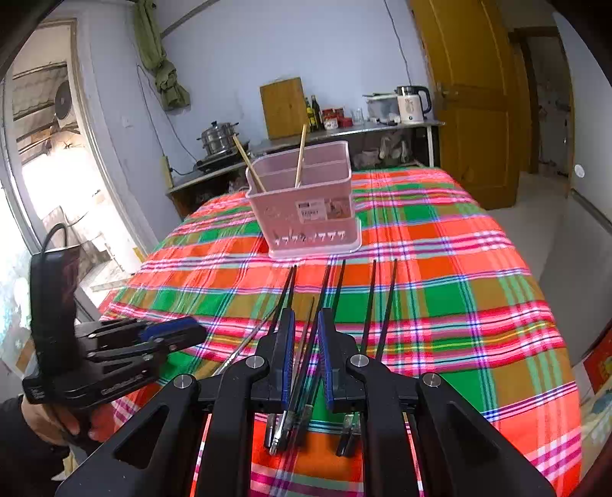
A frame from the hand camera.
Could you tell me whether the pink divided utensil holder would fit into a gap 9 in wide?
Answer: Yes.
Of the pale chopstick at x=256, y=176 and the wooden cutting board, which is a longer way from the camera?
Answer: The wooden cutting board.
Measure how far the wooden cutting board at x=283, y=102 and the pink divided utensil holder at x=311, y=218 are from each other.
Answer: 59.6 in.
